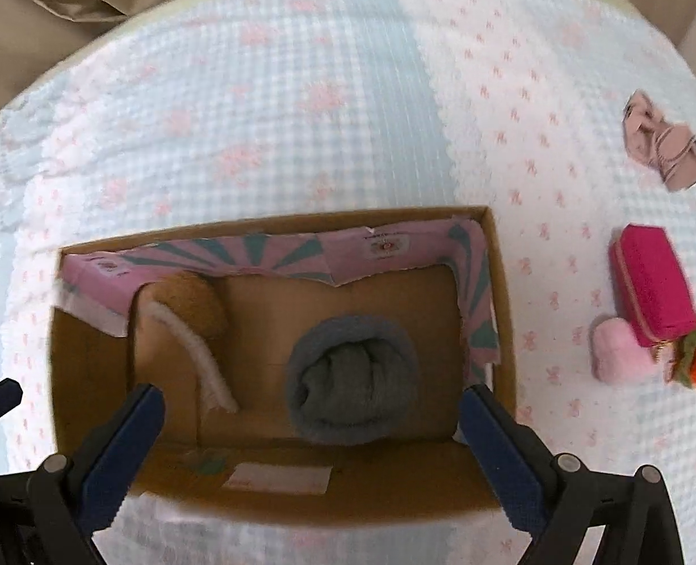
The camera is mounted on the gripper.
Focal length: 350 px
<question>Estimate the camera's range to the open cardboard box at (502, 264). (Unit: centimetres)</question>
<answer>16.9 centimetres.</answer>
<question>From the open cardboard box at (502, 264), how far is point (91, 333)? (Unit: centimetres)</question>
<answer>approx 30.2 centimetres</answer>
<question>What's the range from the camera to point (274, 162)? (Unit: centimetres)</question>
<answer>Somewhere near 29.6 centimetres.</answer>
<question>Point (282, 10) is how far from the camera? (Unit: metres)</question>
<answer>The camera is 0.343 metres from point (282, 10).</answer>
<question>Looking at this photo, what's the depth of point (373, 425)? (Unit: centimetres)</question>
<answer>Close to 20.3 centimetres.</answer>
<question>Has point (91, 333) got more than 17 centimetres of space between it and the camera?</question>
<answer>Yes</answer>
